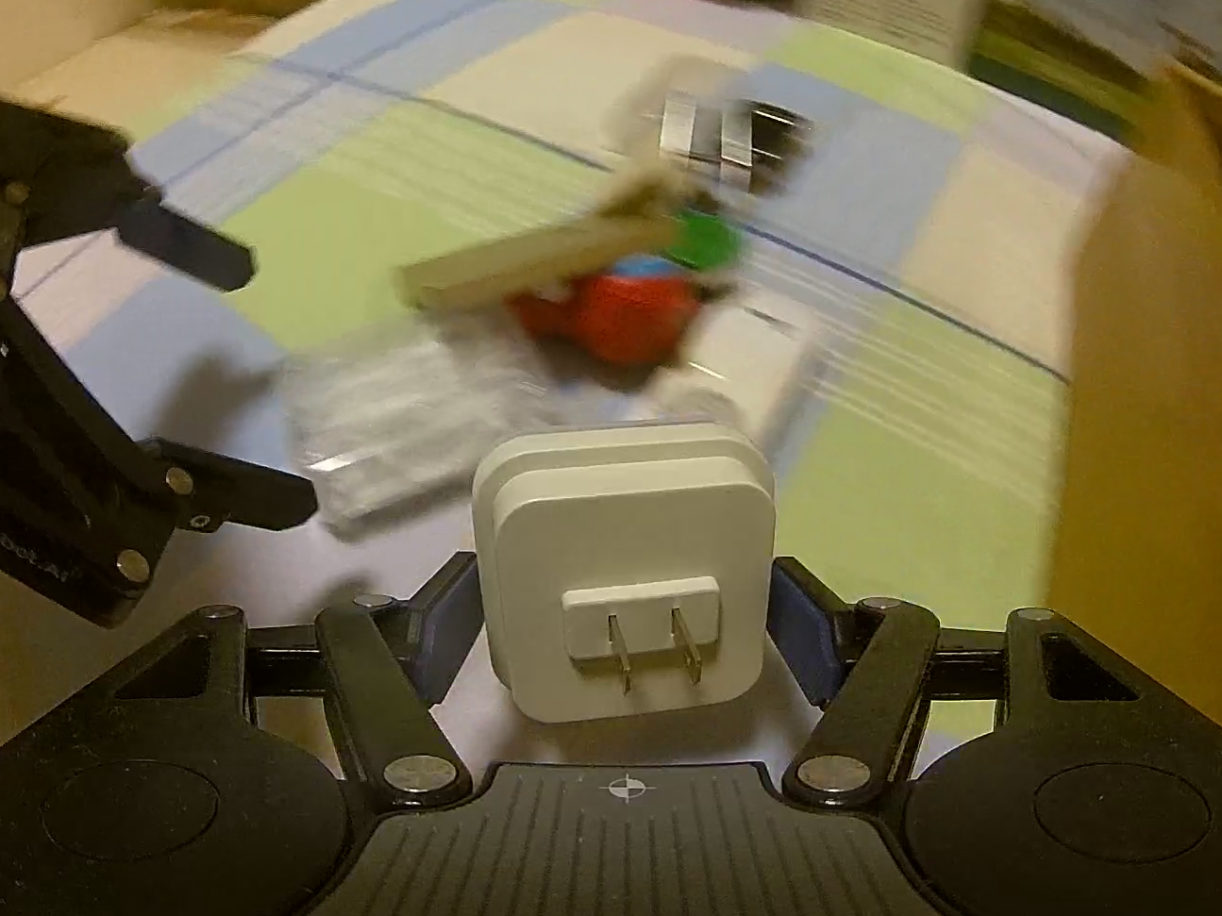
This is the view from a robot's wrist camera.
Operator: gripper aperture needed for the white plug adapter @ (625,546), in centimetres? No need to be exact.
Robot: 5 centimetres
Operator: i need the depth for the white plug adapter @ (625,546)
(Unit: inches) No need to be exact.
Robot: 5 inches
